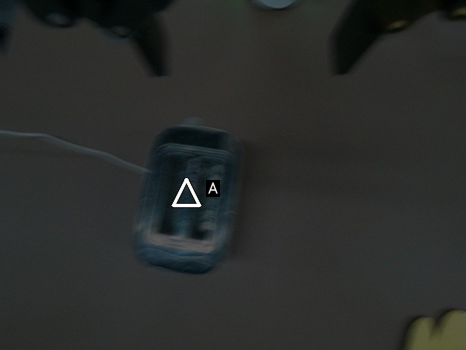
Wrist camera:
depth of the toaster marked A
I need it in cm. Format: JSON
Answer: {"answer_cm": 46.0}
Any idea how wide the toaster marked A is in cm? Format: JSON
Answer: {"answer_cm": 15.2}
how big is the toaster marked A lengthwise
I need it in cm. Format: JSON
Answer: {"answer_cm": 24.1}
